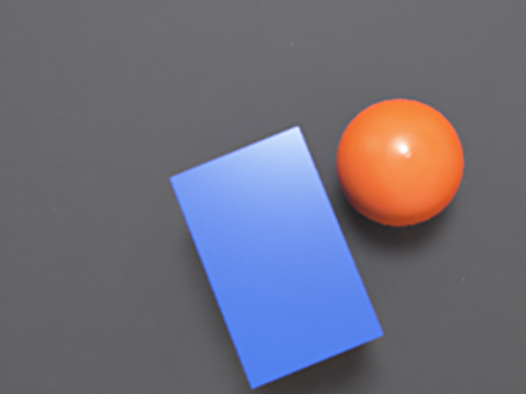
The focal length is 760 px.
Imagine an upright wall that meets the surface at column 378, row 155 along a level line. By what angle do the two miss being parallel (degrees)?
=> 65
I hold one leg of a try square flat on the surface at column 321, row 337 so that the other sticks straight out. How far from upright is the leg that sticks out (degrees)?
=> 0
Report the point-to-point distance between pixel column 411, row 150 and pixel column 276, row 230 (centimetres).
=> 8
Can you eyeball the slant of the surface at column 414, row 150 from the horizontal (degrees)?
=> 7
